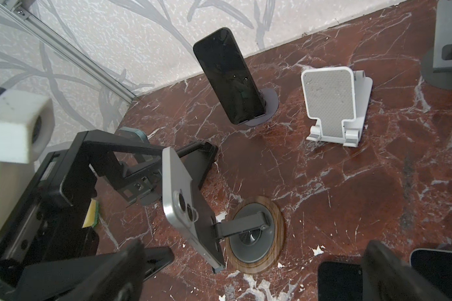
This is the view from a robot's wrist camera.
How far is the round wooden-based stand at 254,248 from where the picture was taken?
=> about 286 millimetres
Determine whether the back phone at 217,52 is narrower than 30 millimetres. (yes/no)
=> no
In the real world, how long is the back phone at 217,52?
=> about 144 millimetres
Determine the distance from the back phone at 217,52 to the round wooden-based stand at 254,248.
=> about 270 millimetres
